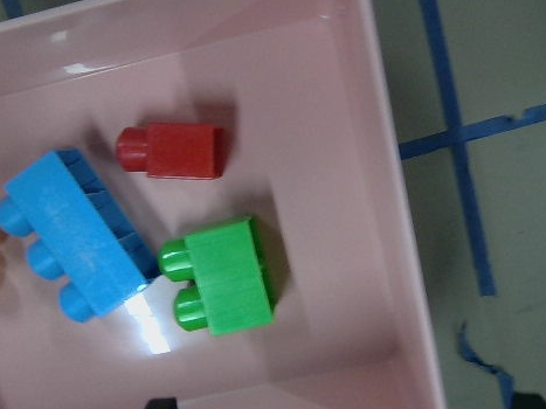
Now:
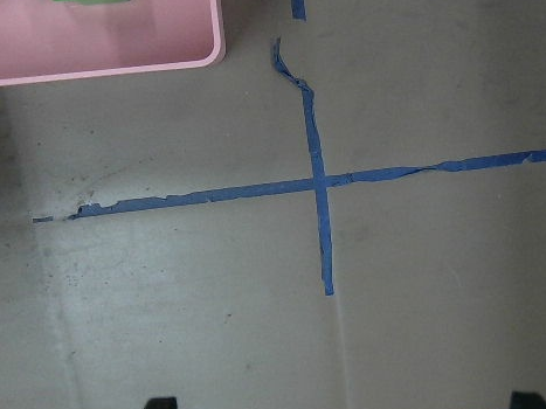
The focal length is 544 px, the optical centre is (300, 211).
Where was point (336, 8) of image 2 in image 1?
[534, 278]
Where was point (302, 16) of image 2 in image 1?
[492, 293]
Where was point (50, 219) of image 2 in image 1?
out of view
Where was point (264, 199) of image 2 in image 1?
out of view
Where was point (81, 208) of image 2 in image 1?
out of view
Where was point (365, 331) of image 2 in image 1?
out of view
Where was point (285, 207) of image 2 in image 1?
out of view
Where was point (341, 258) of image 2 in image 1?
out of view
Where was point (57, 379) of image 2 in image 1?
out of view
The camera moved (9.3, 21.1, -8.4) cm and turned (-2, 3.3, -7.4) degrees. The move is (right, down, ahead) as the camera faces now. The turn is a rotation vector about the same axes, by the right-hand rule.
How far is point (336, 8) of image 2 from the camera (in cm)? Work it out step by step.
Match in image 1: (534, 278)
Lens distortion: small
With the camera's turn undone = (534, 278) rotated by (2, -3.3, 7.4) degrees = (488, 284)
Disparity in y = 284 - 8 = 276 px
Pixels from centre = 284 - 211 = 73 px
Depth = (focal length * move down - pixels from centre * move ahead) / disparity = (544 * 21.1 - 73 * (-8.4)) / 276 = (11478.4 - (-613.2)) / 276 = 12091.6 / 276 = 43.8 cm
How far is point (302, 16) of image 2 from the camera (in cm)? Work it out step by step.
Match in image 1: (492, 293)
Lens distortion: small
With the camera's turn undone = (492, 293) rotated by (2, -3.3, 7.4) degrees = (446, 294)
Disparity in y = 294 - 16 = 278 px
Pixels from centre = 294 - 211 = 83 px
Depth = (focal length * move down - pixels from centre * move ahead) / disparity = (544 * 21.1 - 83 * (-8.4)) / 278 = (11478.4 - (-697.2)) / 278 = 12175.6 / 278 = 43.8 cm
